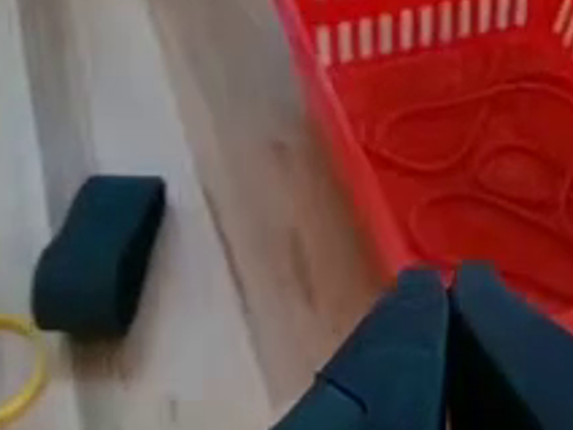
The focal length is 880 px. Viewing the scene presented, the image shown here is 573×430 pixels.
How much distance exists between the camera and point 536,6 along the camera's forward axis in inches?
11.46

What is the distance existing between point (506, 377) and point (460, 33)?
0.764ft

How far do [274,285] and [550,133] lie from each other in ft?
0.33

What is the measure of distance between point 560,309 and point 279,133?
103 mm

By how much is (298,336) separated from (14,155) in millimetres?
110

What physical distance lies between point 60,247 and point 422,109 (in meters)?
0.12

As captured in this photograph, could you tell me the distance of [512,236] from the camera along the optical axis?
244mm

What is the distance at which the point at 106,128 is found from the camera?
28.3 centimetres

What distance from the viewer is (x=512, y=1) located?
288 millimetres

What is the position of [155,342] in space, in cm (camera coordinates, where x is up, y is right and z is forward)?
(-3.2, -3.3, 23.2)

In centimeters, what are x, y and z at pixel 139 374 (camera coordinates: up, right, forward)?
(-3.9, -3.6, 22.7)

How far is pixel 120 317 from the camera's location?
226 mm

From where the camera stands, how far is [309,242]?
250mm

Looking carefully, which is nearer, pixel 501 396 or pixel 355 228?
pixel 501 396

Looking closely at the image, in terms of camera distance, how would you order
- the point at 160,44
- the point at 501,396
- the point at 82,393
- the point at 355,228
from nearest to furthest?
the point at 501,396, the point at 82,393, the point at 355,228, the point at 160,44

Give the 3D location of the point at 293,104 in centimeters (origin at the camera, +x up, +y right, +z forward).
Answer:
(3.6, 0.3, 28.5)

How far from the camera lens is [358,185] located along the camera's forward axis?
20.2 centimetres

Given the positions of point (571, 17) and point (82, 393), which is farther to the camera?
point (571, 17)

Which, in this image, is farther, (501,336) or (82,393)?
(82,393)

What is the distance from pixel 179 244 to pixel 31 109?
77 mm

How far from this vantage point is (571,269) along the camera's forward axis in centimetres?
23.5

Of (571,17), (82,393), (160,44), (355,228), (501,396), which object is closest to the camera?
(501,396)

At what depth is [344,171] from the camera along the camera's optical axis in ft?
0.78
